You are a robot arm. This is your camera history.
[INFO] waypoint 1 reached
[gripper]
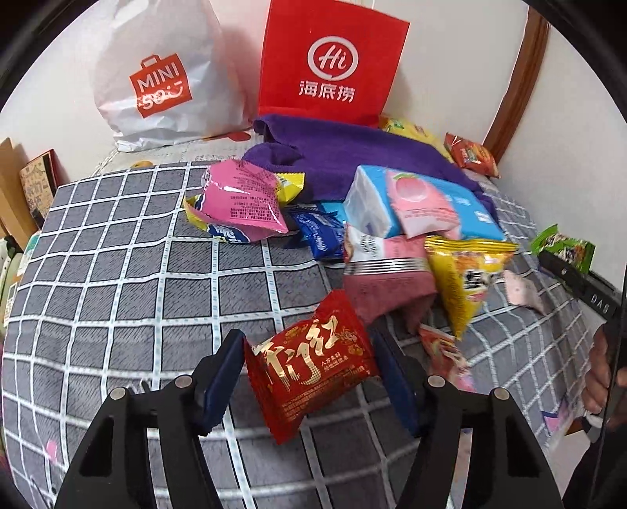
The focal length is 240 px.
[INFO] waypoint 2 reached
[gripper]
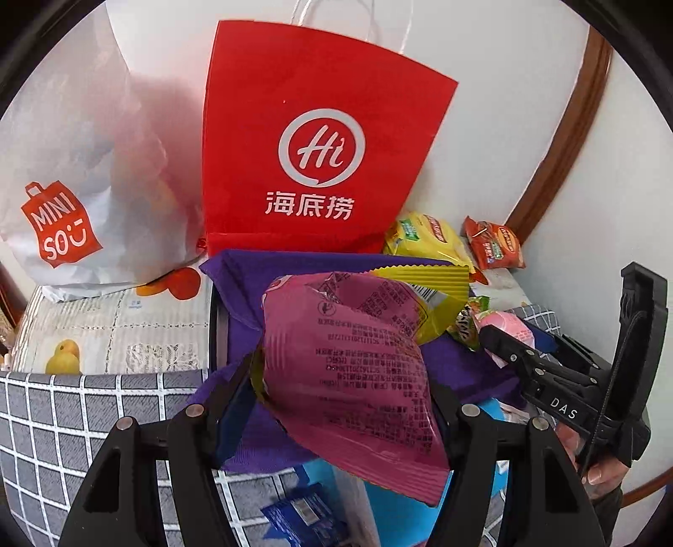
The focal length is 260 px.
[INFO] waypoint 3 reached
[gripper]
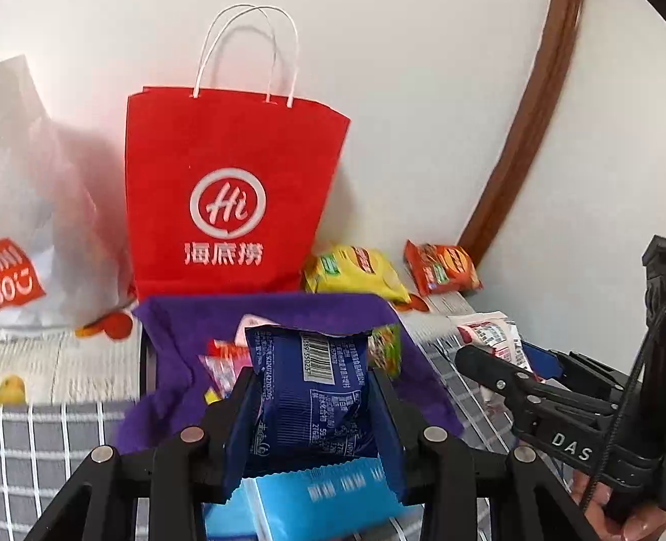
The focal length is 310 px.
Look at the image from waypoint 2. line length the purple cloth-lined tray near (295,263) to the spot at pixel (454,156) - 34.5 cm
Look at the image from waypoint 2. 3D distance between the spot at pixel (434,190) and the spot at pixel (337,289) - 42.7 cm
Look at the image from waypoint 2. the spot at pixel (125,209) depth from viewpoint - 16.4 cm
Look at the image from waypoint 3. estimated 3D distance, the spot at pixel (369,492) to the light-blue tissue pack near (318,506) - 4.4 cm
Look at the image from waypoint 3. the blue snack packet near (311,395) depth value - 9.9 cm
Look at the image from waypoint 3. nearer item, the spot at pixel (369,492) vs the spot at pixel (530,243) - the spot at pixel (369,492)
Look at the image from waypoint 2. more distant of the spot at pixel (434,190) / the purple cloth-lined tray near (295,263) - the spot at pixel (434,190)
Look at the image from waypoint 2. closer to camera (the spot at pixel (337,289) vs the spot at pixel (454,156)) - the spot at pixel (337,289)
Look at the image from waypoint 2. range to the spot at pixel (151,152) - 17.7 cm
